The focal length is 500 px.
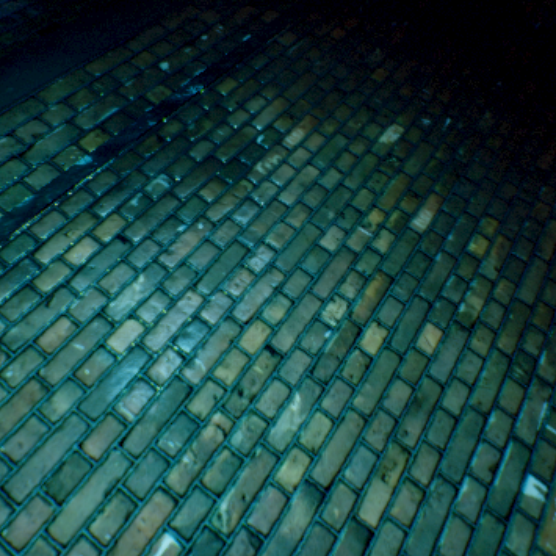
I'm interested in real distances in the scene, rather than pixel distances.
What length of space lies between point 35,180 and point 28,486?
116 cm

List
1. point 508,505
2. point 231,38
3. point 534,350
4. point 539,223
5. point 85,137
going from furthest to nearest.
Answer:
1. point 231,38
2. point 539,223
3. point 85,137
4. point 534,350
5. point 508,505

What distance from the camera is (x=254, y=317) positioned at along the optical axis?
2.00 metres

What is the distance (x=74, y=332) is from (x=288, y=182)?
1.09 meters

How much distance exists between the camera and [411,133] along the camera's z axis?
2562 millimetres

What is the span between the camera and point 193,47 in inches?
103

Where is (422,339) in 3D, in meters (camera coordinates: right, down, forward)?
(0.59, 0.23, 2.06)

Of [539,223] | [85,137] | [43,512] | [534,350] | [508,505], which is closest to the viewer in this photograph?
[43,512]

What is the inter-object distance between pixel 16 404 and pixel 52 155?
1045mm

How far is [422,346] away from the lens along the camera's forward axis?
2.05m

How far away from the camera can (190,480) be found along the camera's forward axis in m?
1.74

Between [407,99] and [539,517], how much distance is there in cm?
202

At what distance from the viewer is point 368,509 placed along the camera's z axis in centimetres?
177

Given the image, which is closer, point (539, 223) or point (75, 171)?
point (75, 171)

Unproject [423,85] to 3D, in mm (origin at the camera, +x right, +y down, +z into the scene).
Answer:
(858, -1130, 2750)

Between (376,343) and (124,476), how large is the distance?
3.25 feet

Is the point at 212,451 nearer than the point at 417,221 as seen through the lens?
Yes

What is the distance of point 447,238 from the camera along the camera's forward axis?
2294 mm

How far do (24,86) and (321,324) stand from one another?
1767 mm

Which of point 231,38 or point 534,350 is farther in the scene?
point 231,38

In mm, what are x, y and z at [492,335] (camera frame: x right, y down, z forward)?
(903, 228, 2110)

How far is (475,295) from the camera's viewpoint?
7.17 ft

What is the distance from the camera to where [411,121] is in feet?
8.54
